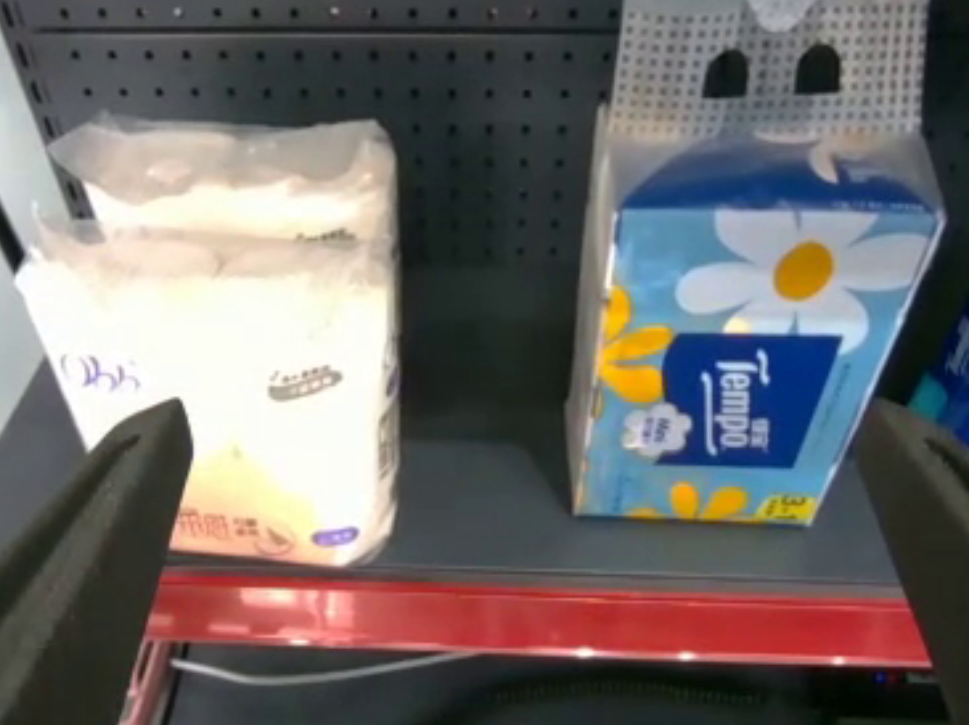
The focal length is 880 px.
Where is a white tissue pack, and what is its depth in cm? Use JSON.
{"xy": [229, 316], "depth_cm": 38.3}
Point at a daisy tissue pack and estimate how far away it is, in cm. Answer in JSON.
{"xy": [763, 213], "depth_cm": 35.2}
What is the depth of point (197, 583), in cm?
47.6
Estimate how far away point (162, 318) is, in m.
0.38
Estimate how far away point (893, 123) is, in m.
0.37
